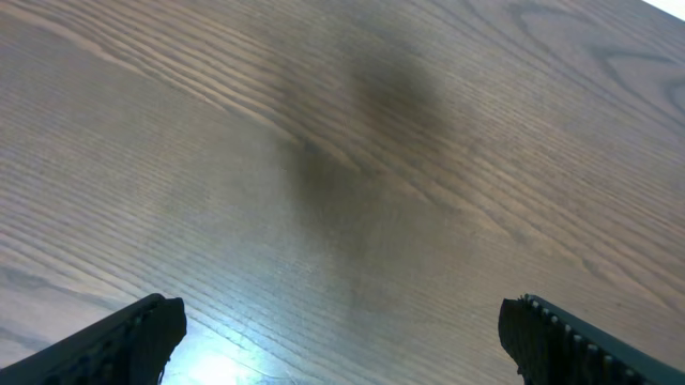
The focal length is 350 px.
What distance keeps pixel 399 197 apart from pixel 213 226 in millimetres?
172

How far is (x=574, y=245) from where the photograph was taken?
0.351 meters

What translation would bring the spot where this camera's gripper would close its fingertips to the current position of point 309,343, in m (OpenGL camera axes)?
(-0.029, -0.096, -0.203)

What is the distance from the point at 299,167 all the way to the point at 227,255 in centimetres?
10.1

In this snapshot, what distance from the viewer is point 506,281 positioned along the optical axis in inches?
13.12

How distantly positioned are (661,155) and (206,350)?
513 millimetres

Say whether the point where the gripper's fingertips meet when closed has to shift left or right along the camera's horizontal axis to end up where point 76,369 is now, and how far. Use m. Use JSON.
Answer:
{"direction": "left", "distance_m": 0.046}

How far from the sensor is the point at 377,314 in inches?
12.21

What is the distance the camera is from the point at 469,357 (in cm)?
31.4

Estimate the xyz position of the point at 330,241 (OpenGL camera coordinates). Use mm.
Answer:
(-14, -44, -317)

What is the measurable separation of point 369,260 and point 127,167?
0.230 meters

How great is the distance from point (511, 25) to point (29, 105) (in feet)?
1.605

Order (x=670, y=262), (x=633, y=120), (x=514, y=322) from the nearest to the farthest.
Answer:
(x=514, y=322), (x=670, y=262), (x=633, y=120)

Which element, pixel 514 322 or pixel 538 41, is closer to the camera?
pixel 514 322

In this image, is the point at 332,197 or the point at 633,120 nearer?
the point at 332,197

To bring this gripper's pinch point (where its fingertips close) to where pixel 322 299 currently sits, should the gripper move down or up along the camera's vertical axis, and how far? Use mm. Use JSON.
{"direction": "down", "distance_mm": 60}

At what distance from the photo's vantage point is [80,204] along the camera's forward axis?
0.961 feet

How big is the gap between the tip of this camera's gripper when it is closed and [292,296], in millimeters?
220

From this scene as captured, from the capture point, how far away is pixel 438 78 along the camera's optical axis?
36.6cm

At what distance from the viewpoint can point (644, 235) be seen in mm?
365

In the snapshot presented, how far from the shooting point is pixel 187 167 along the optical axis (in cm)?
31.2

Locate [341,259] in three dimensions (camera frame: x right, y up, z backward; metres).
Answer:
(-0.003, -0.060, -0.315)

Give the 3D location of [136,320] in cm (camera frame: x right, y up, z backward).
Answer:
(-4.6, -2.8, -7.6)

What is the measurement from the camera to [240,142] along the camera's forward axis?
1.059 feet

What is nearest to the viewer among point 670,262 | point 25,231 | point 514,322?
point 514,322

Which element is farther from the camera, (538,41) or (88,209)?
(538,41)

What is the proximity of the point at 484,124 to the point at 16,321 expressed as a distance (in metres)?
0.448
